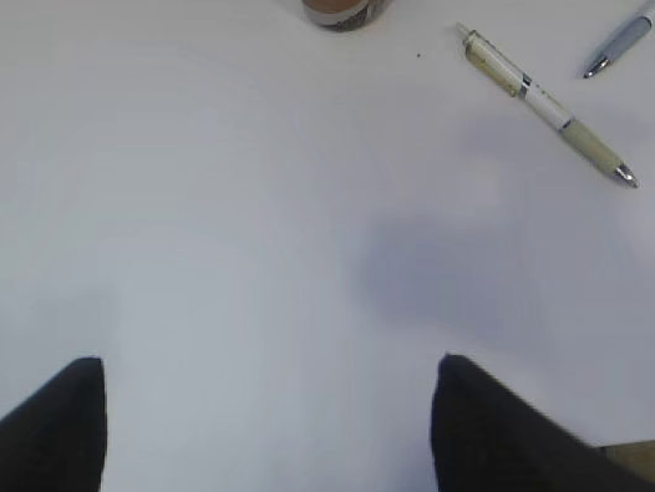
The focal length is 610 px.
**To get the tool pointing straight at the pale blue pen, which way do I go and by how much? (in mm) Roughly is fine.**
right: 239 mm; up: 58 mm

